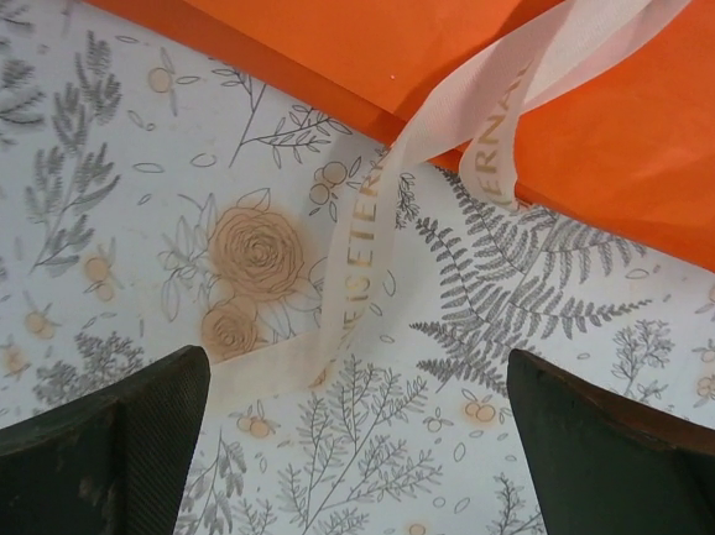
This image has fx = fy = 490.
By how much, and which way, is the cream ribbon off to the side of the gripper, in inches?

2.6 inches right

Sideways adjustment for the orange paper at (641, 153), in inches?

3.5 inches right

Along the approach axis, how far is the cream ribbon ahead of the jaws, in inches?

approximately 2.7 inches

